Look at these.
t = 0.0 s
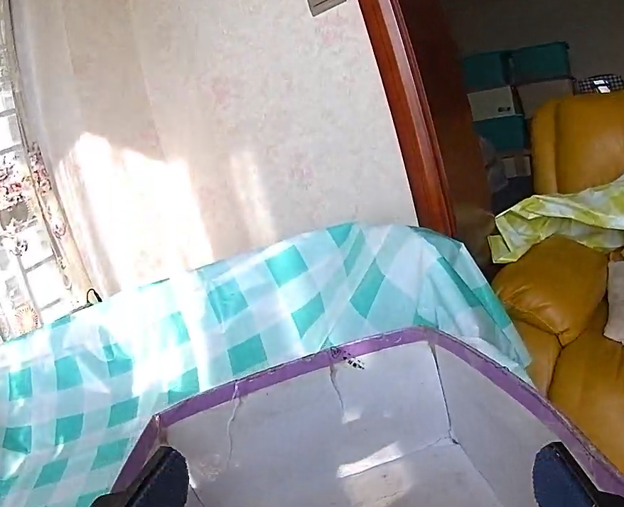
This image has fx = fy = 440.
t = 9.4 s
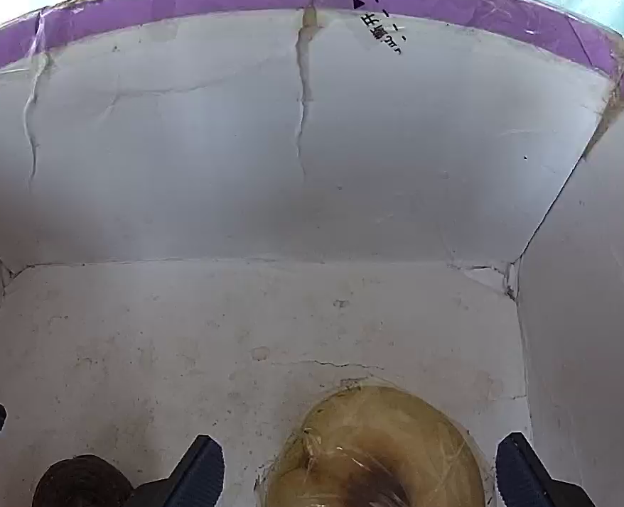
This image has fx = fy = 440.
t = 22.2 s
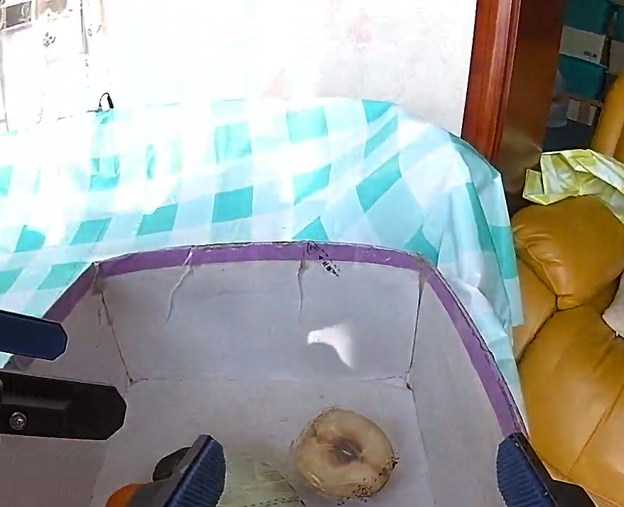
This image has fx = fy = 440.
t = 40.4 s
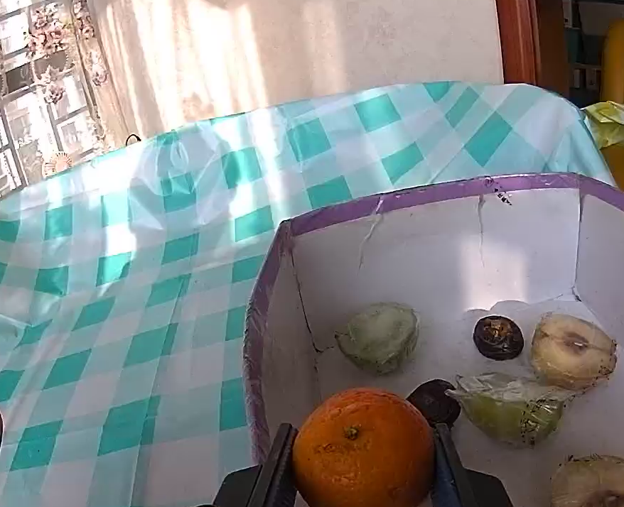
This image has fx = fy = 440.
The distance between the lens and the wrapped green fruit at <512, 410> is 19.7 cm.
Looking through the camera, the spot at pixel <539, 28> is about 64.2 cm away.
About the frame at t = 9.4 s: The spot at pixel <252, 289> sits 17.4 cm from the camera.
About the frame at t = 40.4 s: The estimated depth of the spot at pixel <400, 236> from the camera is 32.4 cm.
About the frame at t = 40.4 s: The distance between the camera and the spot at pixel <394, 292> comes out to 33.8 cm.
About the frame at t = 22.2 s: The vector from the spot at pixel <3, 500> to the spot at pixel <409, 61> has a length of 84.2 cm.
